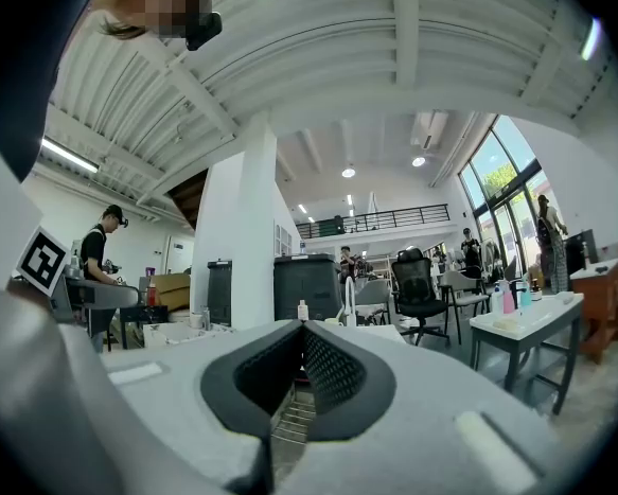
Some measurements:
[request] Checking: how far is the spot at [244, 199] from my camera right now? Answer in a sentence.
[reply] The estimated depth of the spot at [244, 199] from the camera is 1.15 m.
[request] What distance separates the spot at [413, 337] from the camera? Answer in a sentence.
[reply] The spot at [413, 337] has a depth from the camera of 1.62 m.
[request] Estimate the real-world distance between the spot at [169, 255] and the spot at [230, 198]. Answer in a sentence.
[reply] The distance separating the spot at [169, 255] and the spot at [230, 198] is roughly 2.82 m.
[request] i need the depth for the spot at [230, 198]
Answer in a sentence.
[reply] The distance between the lens and the spot at [230, 198] is 2.02 m.
[request] From the camera's viewpoint, is the spot at [181, 326] closer in than the spot at [169, 255]?
[reply] yes
[request] Roughly how much farther back than the spot at [268, 249] is the spot at [391, 241]? Answer in a sentence.
[reply] Subtracting the depth of the spot at [268, 249] from that of the spot at [391, 241] gives 4.32 m.
[request] The spot at [391, 241] from the spot at [244, 199], distance? Answer in a sentence.
[reply] The spot at [391, 241] and the spot at [244, 199] sit about 5.63 m from each other.
[request] Give an estimate of the distance between the spot at [413, 337] and the spot at [181, 326]. Answer in a sentence.
[reply] Between the spot at [413, 337] and the spot at [181, 326], the distance is 2.37 m.
